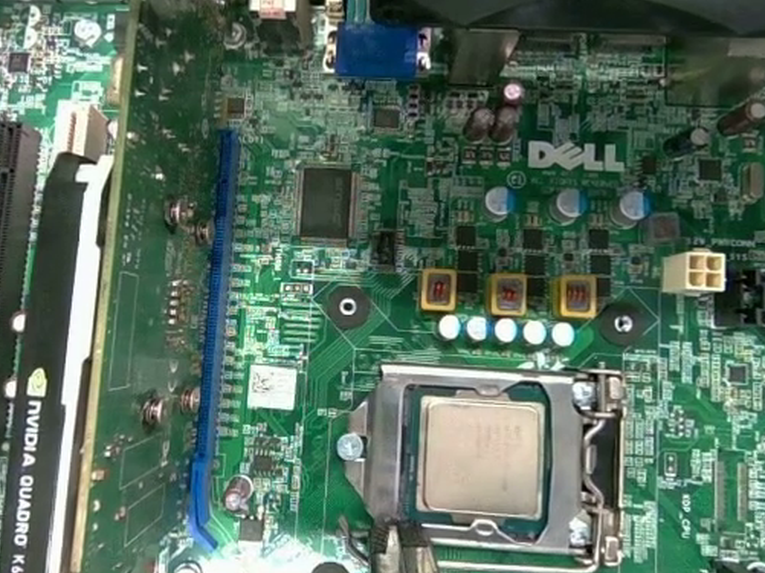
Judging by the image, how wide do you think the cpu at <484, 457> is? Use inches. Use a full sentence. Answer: Width-wise, the cpu at <484, 457> comes in at 1.3 in.
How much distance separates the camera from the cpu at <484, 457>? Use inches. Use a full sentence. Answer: In this image, the depth of the cpu at <484, 457> is roughly 6.3 in.
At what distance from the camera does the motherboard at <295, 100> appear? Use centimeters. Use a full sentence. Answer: The range from the camera to the motherboard at <295, 100> is 17.6 cm.
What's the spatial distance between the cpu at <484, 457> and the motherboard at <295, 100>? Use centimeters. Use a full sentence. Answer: As the crow flies, the cpu at <484, 457> to the motherboard at <295, 100> is 11.3 cm.
